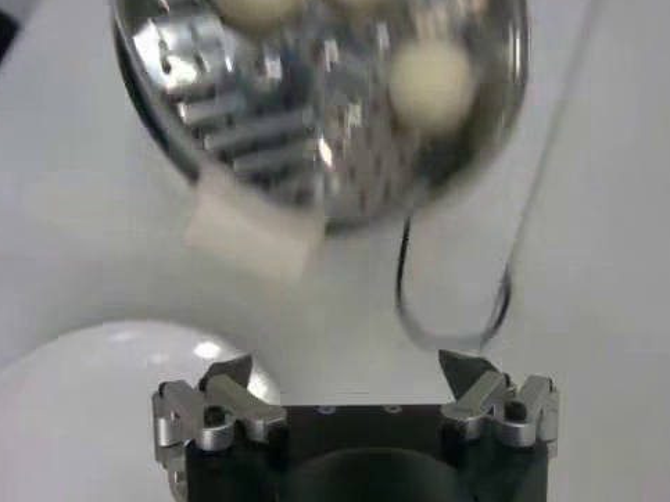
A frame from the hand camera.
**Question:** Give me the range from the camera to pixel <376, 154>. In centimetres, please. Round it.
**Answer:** 38

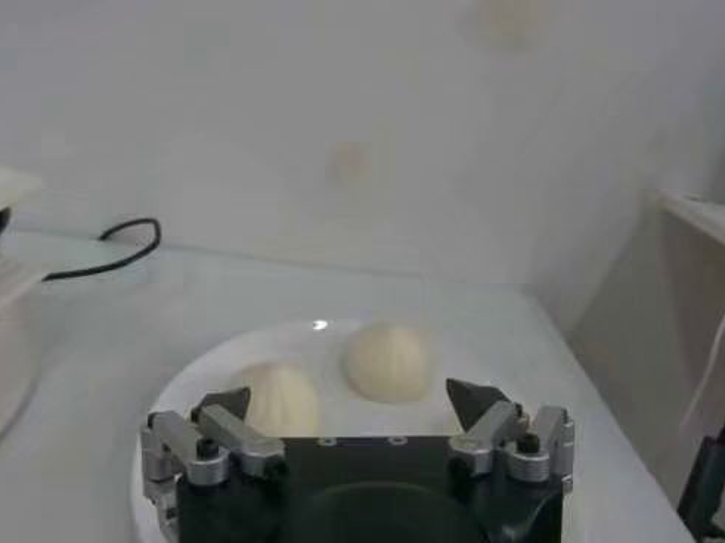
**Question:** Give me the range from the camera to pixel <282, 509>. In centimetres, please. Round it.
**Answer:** 13

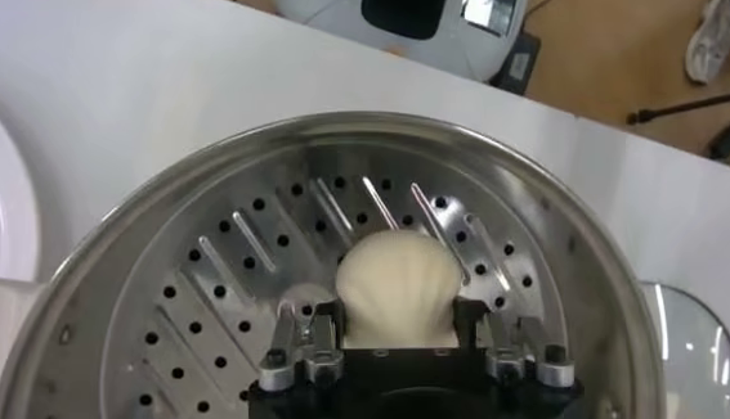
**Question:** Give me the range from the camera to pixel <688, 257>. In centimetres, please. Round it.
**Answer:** 45

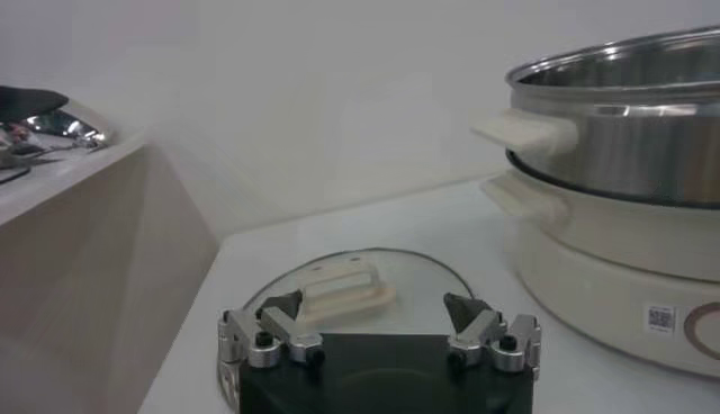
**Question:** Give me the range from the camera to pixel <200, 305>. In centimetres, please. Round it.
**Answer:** 48

